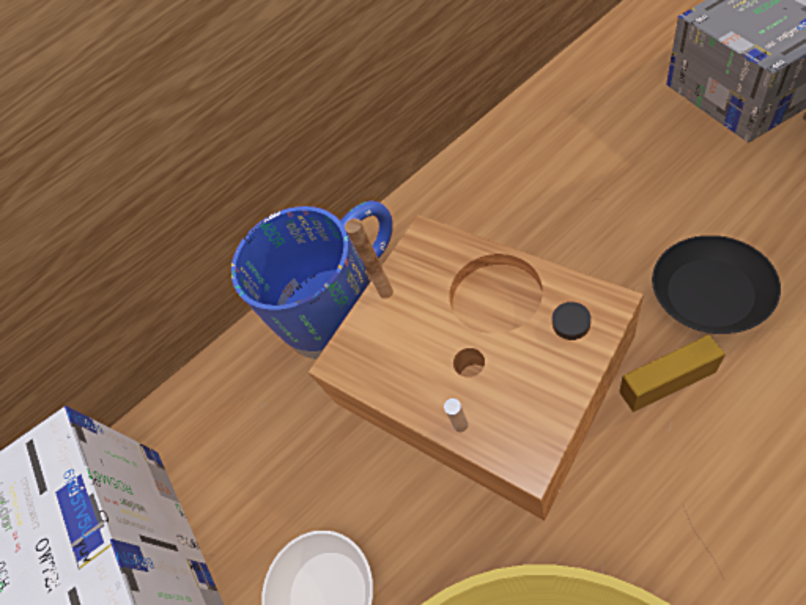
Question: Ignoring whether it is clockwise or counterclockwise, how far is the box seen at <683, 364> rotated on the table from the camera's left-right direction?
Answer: About 22°

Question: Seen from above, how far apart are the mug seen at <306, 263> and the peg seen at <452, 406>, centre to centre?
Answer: About 14.7 cm

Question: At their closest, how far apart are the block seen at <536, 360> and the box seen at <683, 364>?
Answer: About 0.6 cm

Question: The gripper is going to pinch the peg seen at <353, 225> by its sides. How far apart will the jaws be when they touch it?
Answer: About 0.9 cm

